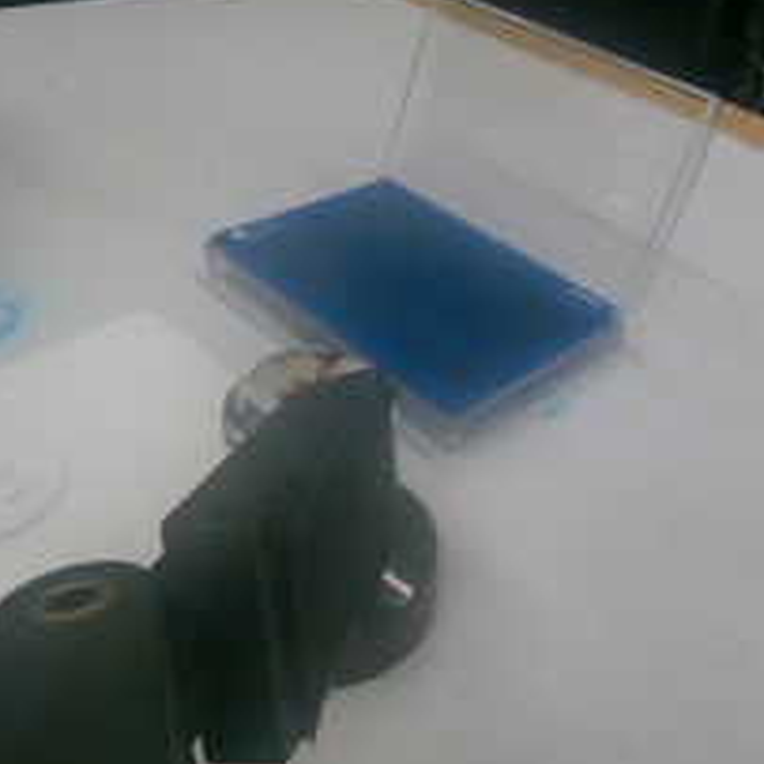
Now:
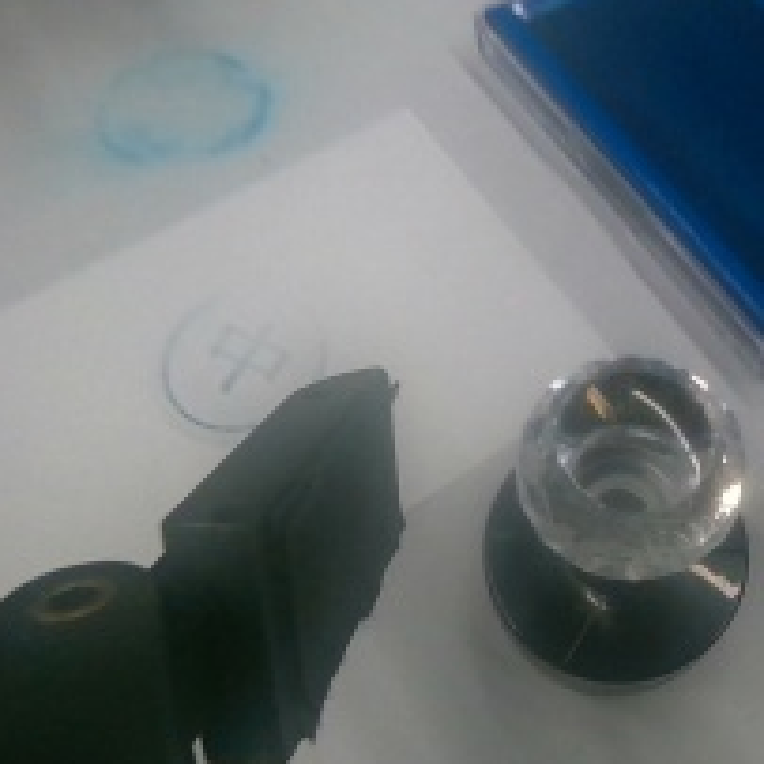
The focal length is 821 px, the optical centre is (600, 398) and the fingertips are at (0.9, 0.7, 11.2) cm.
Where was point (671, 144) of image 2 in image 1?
[366, 306]
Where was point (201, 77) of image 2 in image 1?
out of view
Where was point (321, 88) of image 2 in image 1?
[69, 301]
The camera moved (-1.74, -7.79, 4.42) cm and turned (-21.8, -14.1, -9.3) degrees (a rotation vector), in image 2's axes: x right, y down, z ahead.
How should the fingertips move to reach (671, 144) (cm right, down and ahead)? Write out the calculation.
Match in image 1: (366, 306)
Lens distortion: small
Without the rotation = (366, 306) rotated by (21.8, 14.1, 9.3) degrees = (606, -57)
Shift in y = -57 - 144 = -201 px
Pixels from centre = -57 - 398 = -455 px
Depth = (focal length · move down - pixels from centre · move ahead) / shift = (821 · (-7.79) - (-455) · 4.42) / (-201) = (-6395.59 - (-2011.1)) / (-201) = -4384.49 / (-201) = 21.8 cm
Right of the camera = (x - centre x) · depth / focal length = (671 - 600) · 21.8 / 821 = 1.9 cm
Down from the camera = (y - centre y) · depth / focal length = (144 - 398) · 21.8 / 821 = -6.7 cm
From the fingertips = (right, down, depth) - fingertips = (1.9, -6.7, 21.8) - (0.9, 0.7, 11.2) = (1.0, -7.4, 10.6) cm
Between the fingers? no
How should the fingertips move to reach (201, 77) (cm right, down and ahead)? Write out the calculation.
Match in image 1: out of view, so can't triangulate
Depth ≈ 24.1 cm
Right of the camera = (x - centre x) · depth / focal length = (201 - 600) · 24.1 / 821 = -11.7 cm
Down from the camera = (y - centre y) · depth / focal length = (77 - 398) · 24.1 / 821 = -9.4 cm
From the fingertips = (right, down, depth) - fingertips = (-11.7, -9.4, 24.1) - (0.9, 0.7, 11.2) = (-12.6, -10.1, 12.9) cm
Between the fingers? no
